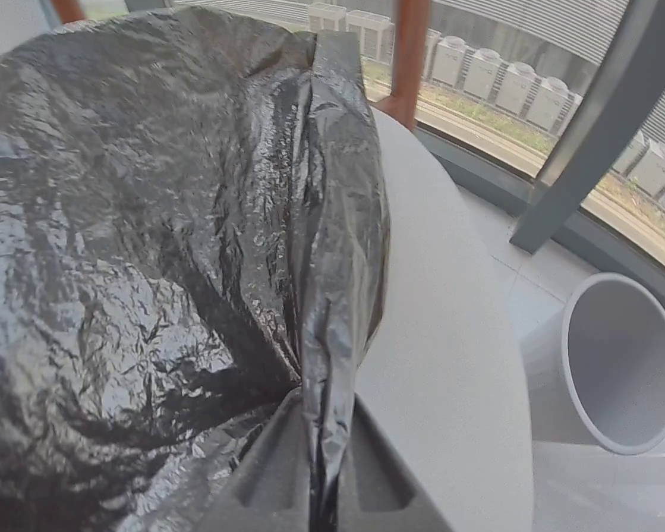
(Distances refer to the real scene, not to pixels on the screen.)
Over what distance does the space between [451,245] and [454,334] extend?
42 millimetres

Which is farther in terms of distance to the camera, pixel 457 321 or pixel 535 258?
pixel 535 258

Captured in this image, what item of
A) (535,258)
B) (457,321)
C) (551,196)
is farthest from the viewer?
(535,258)

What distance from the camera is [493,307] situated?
4.85 inches

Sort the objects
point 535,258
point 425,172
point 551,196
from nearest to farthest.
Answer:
point 425,172 < point 551,196 < point 535,258

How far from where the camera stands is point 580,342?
0.43m

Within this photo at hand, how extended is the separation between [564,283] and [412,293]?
662 mm

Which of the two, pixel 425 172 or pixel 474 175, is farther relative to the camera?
pixel 474 175

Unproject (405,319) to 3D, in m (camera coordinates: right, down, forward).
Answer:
(0.027, 0.020, 0.114)

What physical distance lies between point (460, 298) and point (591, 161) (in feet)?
1.56

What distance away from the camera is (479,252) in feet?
0.46

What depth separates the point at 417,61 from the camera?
0.20 meters

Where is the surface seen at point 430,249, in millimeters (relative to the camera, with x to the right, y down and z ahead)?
(43, -7, 131)

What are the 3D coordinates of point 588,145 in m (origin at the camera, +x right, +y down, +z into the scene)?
(0.396, -0.174, 0.372)

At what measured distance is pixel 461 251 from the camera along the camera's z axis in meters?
0.14

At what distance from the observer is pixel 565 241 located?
604mm

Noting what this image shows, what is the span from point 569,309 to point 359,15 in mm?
719

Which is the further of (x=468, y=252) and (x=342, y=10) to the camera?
(x=342, y=10)

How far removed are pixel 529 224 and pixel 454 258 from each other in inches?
21.76

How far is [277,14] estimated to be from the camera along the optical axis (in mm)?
687

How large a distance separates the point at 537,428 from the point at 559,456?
0.19m

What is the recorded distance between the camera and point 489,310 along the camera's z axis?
12.2 cm

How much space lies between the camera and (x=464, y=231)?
0.463 ft
